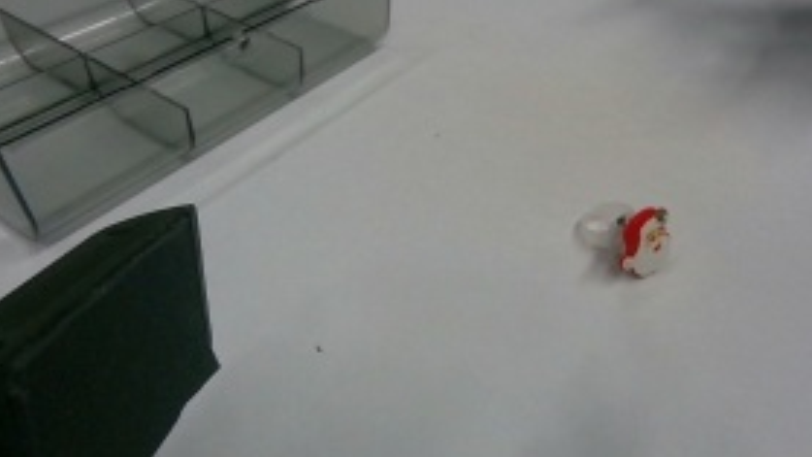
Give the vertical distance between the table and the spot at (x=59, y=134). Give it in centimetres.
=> 3.9 cm
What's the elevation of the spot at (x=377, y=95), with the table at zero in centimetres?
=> 0.0 cm
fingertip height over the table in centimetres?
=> 8.3 cm
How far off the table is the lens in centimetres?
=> 16.5 cm
